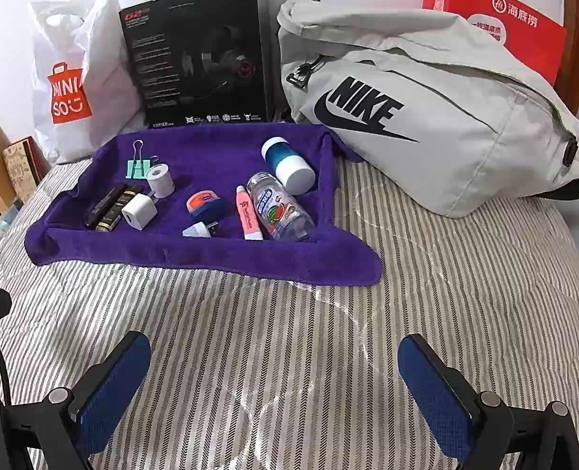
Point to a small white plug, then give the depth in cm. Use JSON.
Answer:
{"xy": [197, 228], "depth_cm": 25.7}

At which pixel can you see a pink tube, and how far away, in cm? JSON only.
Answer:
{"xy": [246, 214], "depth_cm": 28.1}

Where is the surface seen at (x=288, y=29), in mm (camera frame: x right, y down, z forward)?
(2, -248, 287)

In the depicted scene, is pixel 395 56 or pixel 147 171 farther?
pixel 147 171

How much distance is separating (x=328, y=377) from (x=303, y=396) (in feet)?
0.077

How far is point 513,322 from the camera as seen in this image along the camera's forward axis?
8.18 inches

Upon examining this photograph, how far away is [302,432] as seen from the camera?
165mm

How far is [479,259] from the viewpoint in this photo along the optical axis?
25.7 centimetres

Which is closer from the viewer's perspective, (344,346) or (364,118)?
(344,346)

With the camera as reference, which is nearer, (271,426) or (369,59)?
(271,426)

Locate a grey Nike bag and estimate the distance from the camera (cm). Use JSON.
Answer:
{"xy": [435, 119], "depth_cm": 23.8}

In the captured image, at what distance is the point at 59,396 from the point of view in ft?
0.179

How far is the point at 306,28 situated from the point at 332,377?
35.4 cm

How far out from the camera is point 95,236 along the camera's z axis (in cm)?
24.5

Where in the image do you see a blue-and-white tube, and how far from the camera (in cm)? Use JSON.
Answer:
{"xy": [287, 165], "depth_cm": 29.7}

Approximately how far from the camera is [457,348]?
0.198m

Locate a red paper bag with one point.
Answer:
(501, 24)

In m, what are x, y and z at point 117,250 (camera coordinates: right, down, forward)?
(-0.168, 0.013, 0.249)

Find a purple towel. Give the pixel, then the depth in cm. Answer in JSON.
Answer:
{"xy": [156, 251], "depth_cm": 24.5}

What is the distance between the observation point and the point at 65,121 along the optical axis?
1.114ft

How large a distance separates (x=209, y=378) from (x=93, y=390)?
145mm

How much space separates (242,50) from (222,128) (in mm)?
118

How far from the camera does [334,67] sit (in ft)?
1.039
